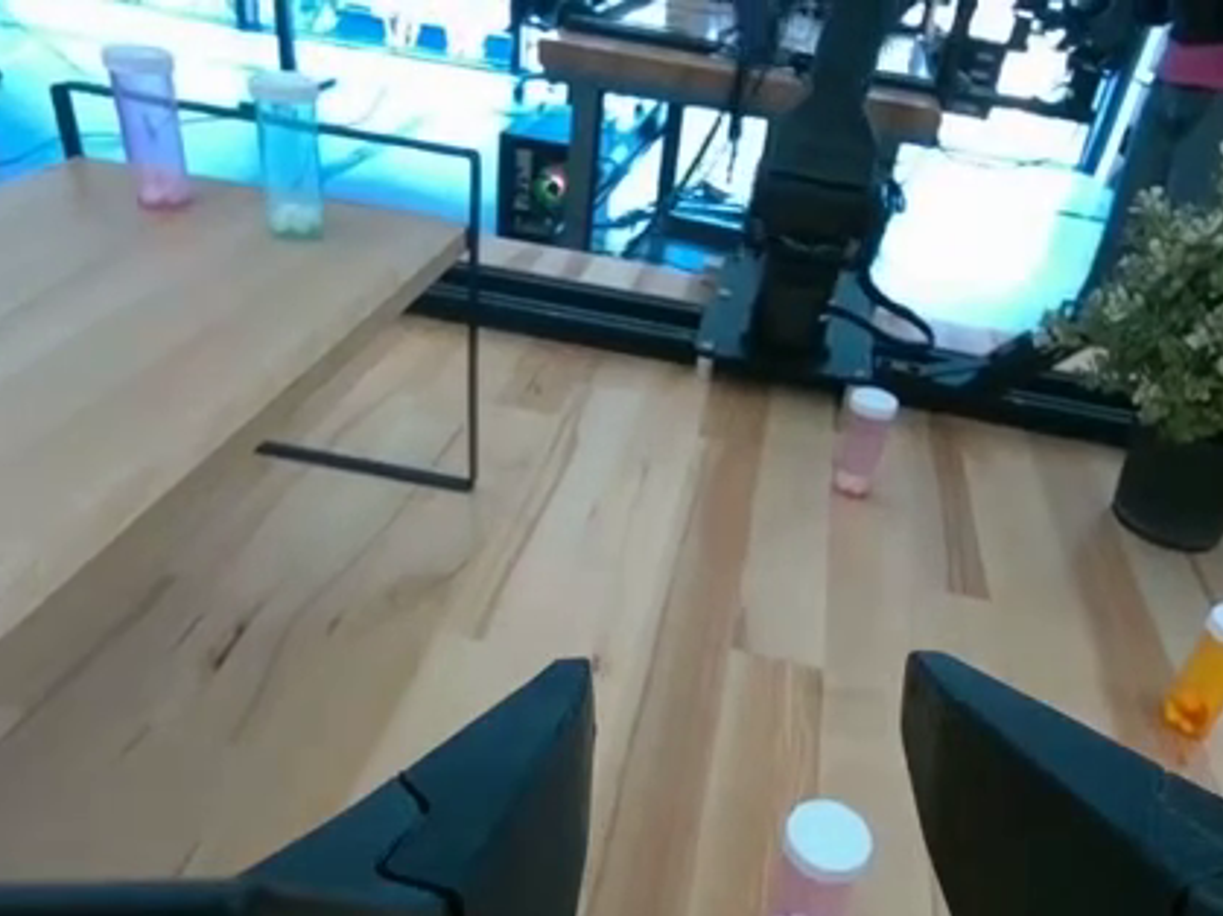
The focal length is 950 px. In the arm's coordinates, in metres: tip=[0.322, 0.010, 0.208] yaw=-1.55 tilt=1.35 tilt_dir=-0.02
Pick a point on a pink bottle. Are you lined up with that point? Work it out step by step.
Pink bottle: pixel (821, 873)
Where the gripper would land if lowered vertically: below the picture
Gap right in the picture ≈ 0.061 m
Gap up in the picture ≈ 0.101 m
Picture right, in the arm's axes = (cos(yaw), sin(yaw)) = (cos(-1.55), sin(-1.55)) = (0.021, -1.000)
Picture up, in the arm's axes = (-sin(yaw), cos(yaw)) = (1.000, 0.021)
Move = gap right × picture right + gap up × picture up = 0.061 × (0.021, -1.000) + 0.101 × (1.000, 0.021) = (0.102, -0.059) m
New position = tip + move = (0.322, 0.010) + (0.102, -0.059) = (0.424, -0.049) m
Length of the move = √(0.102² + (-0.059)²) = 0.118 m
Lined up (within 0.02 m)? 0.118 ≥ 0.02, so no
